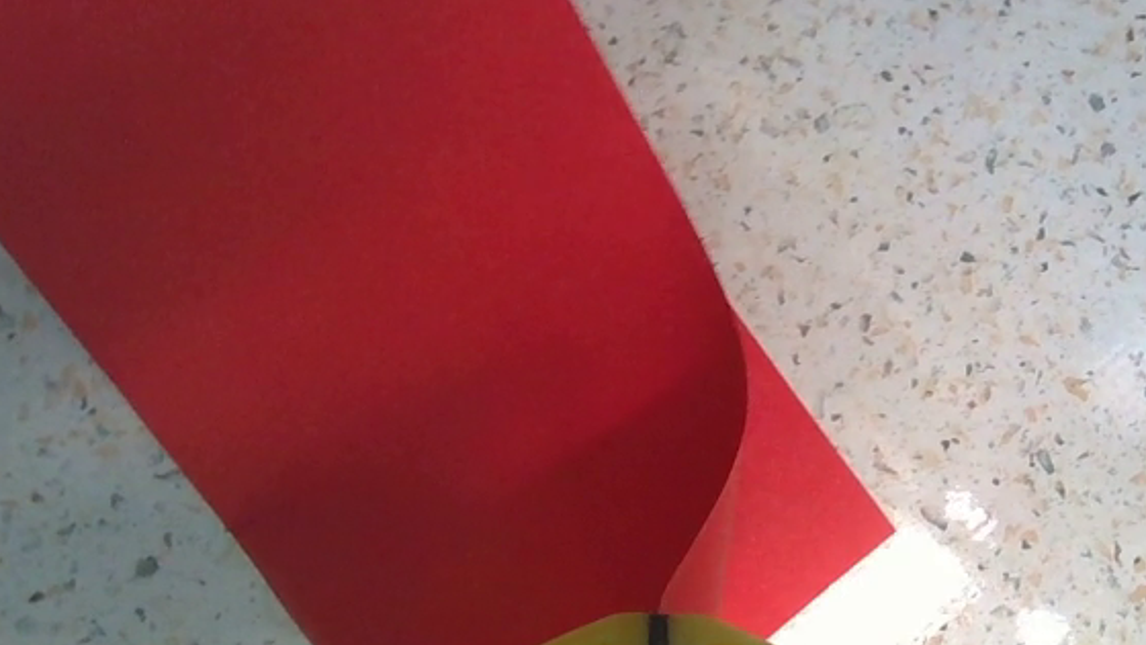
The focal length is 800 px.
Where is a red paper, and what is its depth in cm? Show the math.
Position in the image: (332, 185)
Endpoints: (133, 403), (625, 109)
Apparent size = √((625 - 133)² + (403 - 109)²) = 573 px
Physical size ≈ 10.1 cm
Distance from the camera = focal length × physical size / apparent size = 800 × 10.1 / 573 = 14.1 cm
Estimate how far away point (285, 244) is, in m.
0.138
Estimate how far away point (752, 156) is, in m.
0.156
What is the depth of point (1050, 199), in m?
0.165
